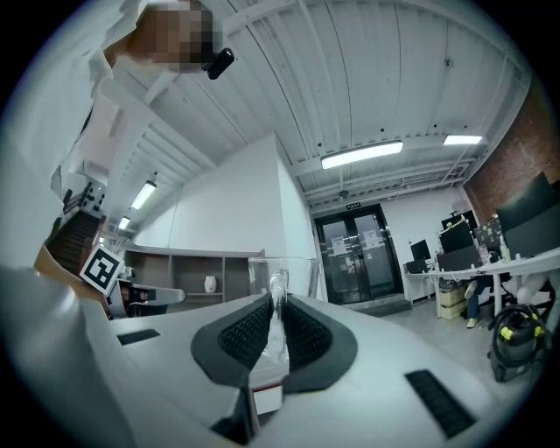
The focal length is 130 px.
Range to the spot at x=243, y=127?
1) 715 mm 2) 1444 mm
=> 2)
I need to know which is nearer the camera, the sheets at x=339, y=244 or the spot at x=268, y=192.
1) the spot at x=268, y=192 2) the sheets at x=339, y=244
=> 1)
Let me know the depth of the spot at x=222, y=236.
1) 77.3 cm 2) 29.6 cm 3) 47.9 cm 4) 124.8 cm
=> 4)
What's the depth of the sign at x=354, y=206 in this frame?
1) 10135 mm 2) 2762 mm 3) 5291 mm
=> 2)
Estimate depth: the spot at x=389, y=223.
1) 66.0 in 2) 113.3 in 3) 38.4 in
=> 2)
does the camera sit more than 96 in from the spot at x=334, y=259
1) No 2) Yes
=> 2)
